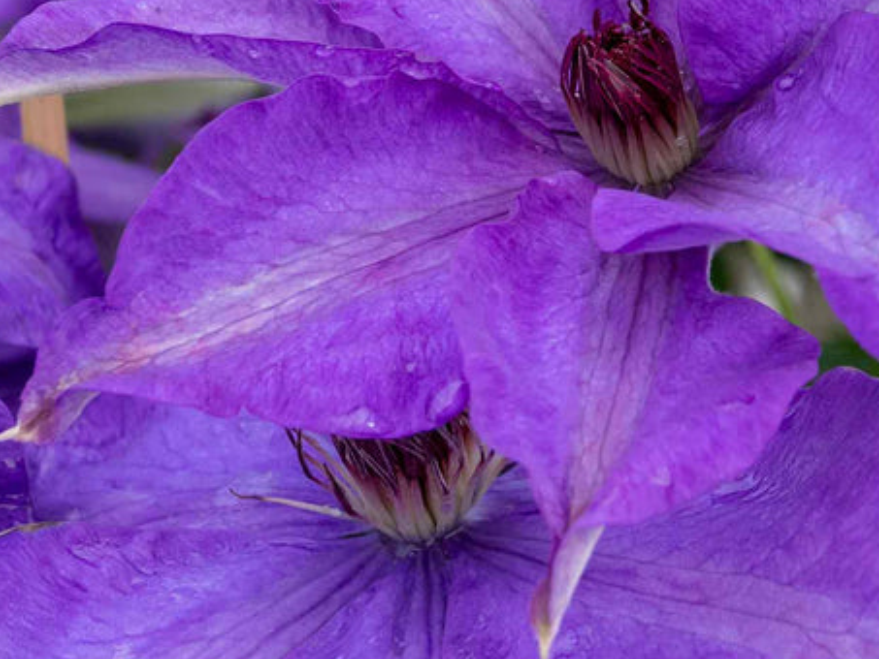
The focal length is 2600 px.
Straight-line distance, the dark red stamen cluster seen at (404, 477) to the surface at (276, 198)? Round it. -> Around 4 centimeters.
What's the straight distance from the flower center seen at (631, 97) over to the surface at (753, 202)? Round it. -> Around 2 centimeters.
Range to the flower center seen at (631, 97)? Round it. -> Around 28 centimeters.
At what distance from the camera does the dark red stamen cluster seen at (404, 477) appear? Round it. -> Around 30 centimeters.
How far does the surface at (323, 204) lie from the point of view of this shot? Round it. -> Around 28 centimeters.
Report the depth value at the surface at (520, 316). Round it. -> Around 27 centimeters.
